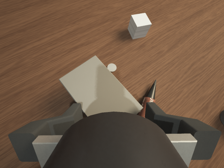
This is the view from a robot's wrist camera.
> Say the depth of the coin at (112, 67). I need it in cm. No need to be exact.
Close to 18 cm.
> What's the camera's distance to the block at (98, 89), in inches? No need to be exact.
Roughly 4 in.
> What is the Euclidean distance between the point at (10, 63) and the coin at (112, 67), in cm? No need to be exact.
Around 19 cm, point to point.
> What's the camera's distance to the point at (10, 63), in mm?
172 mm or so.
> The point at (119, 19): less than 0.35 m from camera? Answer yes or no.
yes
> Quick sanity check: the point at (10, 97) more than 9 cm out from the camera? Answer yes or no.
yes
